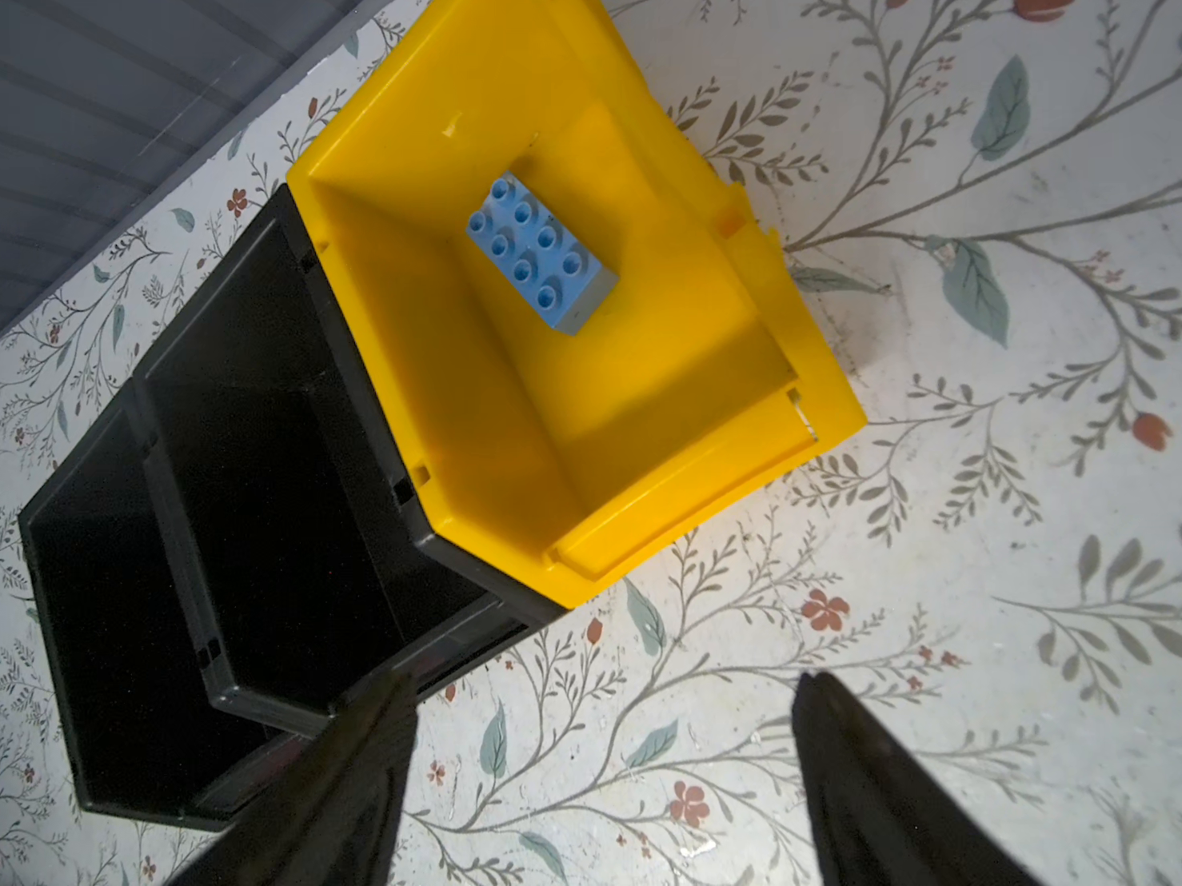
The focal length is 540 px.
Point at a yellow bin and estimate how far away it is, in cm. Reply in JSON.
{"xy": [578, 444], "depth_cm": 22.9}
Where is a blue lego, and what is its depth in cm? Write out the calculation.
Pixel: (535, 251)
Edges: (510, 282), (564, 227)
Apparent span = sqrt((564 - 510)^2 + (282 - 227)^2) = 77 px
Real span ≈ 3.0 cm
Depth = focal length * real span / apparent span = 540 * 3.0 / 77 = 21.0 cm
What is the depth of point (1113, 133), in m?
0.163
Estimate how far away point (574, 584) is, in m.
0.187
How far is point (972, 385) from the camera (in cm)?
17.6
